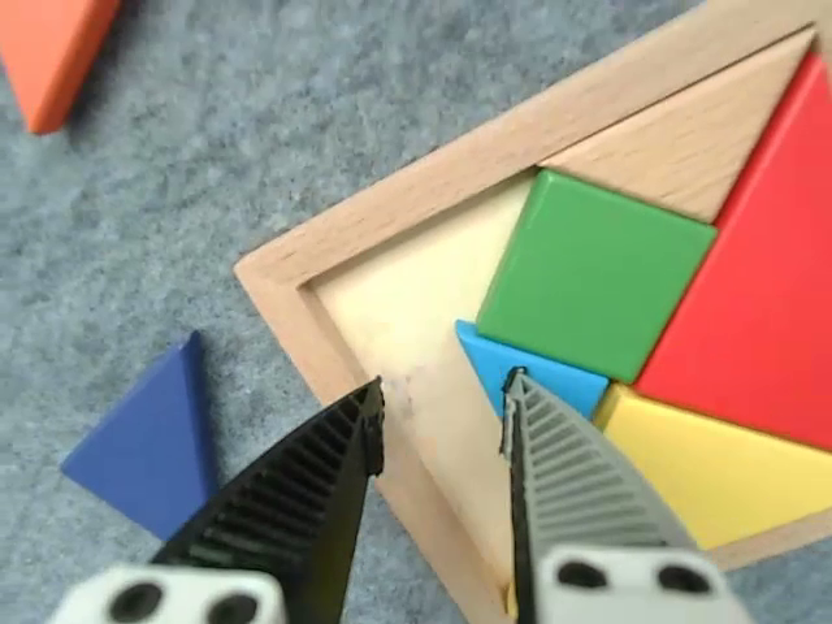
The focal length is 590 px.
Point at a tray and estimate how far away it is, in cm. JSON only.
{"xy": [416, 200], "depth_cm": 11.0}
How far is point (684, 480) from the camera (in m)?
0.129
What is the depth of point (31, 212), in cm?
11.8
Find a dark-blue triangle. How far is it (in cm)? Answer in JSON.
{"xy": [150, 436], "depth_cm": 13.1}
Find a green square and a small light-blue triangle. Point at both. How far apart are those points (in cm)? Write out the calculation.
Green square: at (592, 273), depth ~ 11.3 cm
Small light-blue triangle: at (481, 352), depth ~ 12.3 cm
Gap in the image plane ~ 2.6 cm
Depth gap = 12.3 - 11.3 = 1.0 cm
Distance = sqrt(gap in the image plane**2 + depth gap**2) = sqrt(2.6**2 + 1.0**2) = 2.8 cm
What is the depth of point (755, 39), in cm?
9.6
